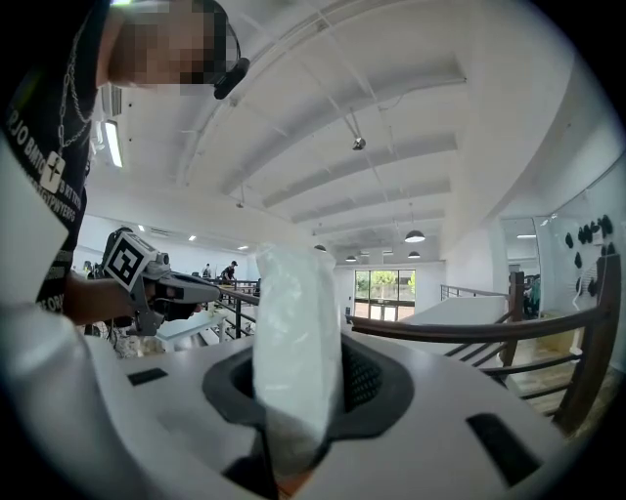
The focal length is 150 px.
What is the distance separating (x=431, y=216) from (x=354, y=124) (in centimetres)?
401.8

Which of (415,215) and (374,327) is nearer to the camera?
(374,327)

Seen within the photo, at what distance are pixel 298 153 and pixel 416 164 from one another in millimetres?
2517

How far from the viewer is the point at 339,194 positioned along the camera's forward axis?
4.081 meters

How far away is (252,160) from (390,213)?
437.8 cm

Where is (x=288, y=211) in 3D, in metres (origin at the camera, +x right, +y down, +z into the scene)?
(-0.910, -1.423, 5.135)

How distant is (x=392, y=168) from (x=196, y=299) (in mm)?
3772

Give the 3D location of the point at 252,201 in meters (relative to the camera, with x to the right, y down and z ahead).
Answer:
(-1.923, -1.572, 4.356)

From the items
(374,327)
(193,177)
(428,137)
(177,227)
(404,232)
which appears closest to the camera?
(374,327)

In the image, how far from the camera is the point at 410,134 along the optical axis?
74.96 inches

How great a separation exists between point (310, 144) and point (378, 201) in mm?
2518

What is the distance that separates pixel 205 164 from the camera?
2.506 meters

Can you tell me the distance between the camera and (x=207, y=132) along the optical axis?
1.574 m

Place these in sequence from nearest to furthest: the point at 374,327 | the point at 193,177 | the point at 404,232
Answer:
the point at 374,327
the point at 193,177
the point at 404,232

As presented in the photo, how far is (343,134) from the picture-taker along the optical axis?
214.9 cm

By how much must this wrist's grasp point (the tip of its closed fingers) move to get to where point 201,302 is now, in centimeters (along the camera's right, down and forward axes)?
(-19.5, 3.9, 11.3)

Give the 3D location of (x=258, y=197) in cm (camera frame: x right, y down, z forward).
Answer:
(-173.9, -169.8, 437.4)

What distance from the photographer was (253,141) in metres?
2.194

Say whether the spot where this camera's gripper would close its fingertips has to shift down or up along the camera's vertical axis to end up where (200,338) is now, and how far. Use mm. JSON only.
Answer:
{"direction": "down", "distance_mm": 1416}

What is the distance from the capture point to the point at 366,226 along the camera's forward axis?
5.220 metres

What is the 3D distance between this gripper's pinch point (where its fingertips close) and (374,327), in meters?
0.701

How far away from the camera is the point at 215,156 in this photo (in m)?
2.374

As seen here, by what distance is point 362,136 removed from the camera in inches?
84.54

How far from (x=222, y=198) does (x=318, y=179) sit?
2.834 meters

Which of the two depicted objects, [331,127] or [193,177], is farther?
[193,177]

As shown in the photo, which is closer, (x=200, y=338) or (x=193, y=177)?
(x=200, y=338)

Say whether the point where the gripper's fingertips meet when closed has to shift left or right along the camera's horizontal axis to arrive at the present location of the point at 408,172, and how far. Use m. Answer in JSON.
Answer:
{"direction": "right", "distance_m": 2.199}
